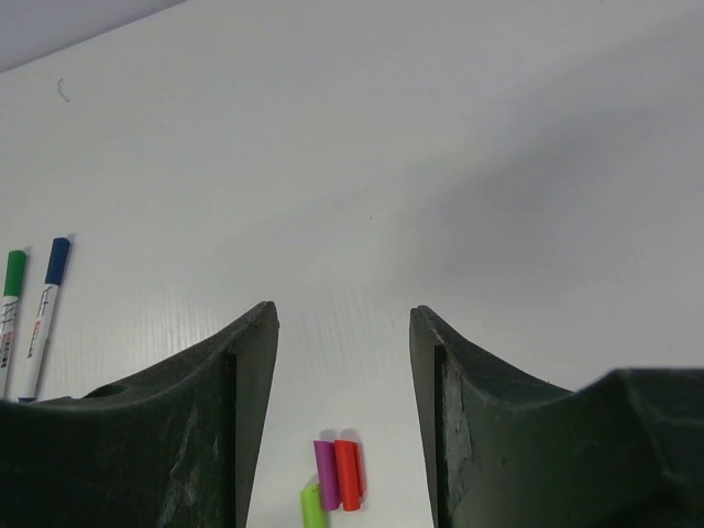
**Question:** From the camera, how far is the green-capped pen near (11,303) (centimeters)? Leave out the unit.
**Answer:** 36.9

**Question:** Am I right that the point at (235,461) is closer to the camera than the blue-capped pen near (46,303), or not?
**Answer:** Yes

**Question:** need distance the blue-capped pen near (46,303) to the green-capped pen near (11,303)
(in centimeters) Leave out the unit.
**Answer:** 3.6

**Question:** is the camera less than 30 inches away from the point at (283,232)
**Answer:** Yes

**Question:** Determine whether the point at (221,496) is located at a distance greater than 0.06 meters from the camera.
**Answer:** Yes

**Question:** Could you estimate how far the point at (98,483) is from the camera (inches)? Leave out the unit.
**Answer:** 2.2

